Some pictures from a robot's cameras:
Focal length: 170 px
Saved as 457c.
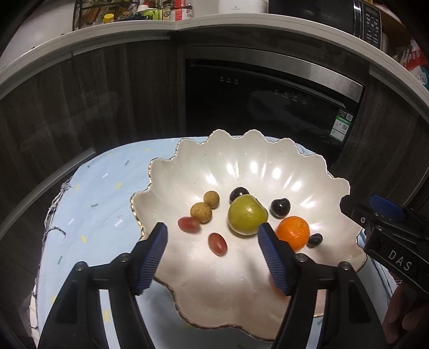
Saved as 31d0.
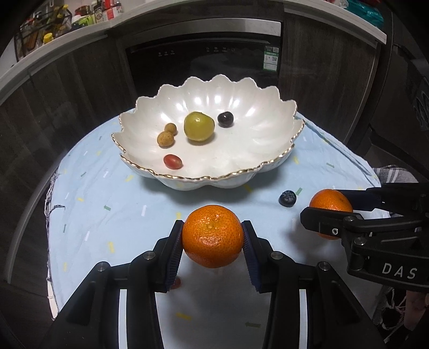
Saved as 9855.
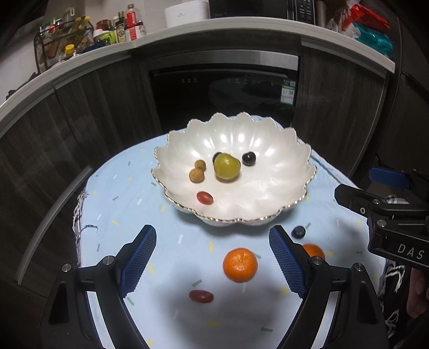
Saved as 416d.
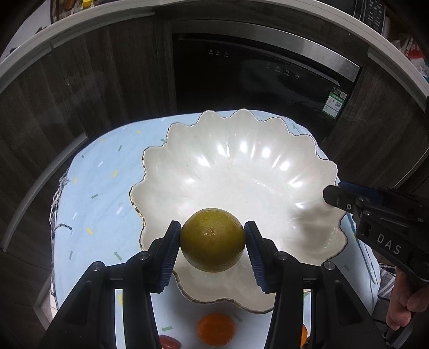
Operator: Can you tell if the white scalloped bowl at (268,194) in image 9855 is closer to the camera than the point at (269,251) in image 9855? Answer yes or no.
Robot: no
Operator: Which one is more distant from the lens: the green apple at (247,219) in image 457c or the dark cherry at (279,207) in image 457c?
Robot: the dark cherry
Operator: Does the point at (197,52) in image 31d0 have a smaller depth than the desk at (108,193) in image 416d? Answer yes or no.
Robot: no
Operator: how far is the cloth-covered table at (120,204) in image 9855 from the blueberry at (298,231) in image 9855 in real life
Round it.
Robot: 32 cm
